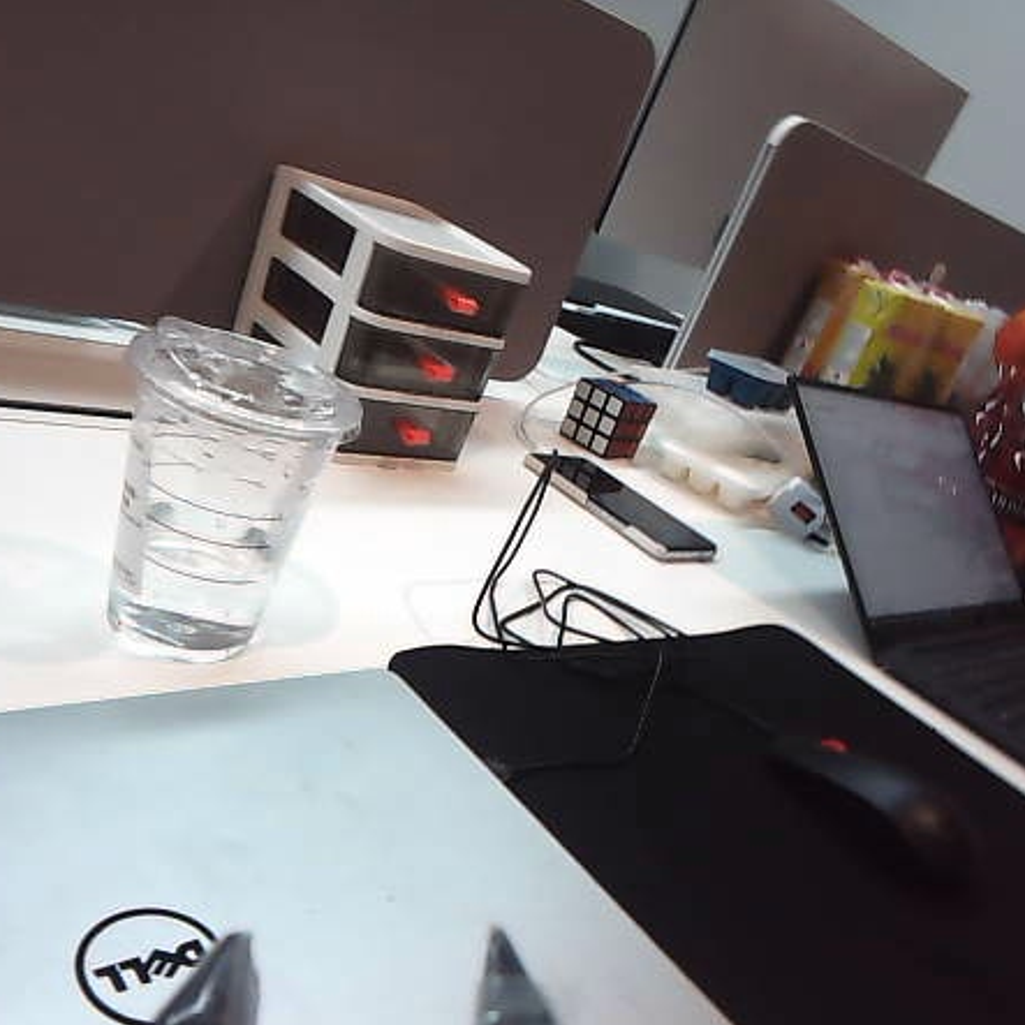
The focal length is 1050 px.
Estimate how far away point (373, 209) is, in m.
0.74
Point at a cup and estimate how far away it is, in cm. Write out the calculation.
Position in the image: (223, 491)
Endpoints: (176, 659), (255, 340)
Size in the image = √((255 − 176)² + (659 − 340)²) = 329 px
Actual size ≈ 14.0 cm
Depth = focal length × actual size ÷ size in the image = 1050 × 14.0 ÷ 329 = 44.7 cm
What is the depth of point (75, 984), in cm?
26.7
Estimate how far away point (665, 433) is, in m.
0.99
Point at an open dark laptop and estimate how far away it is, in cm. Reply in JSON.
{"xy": [915, 507], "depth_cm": 85.0}
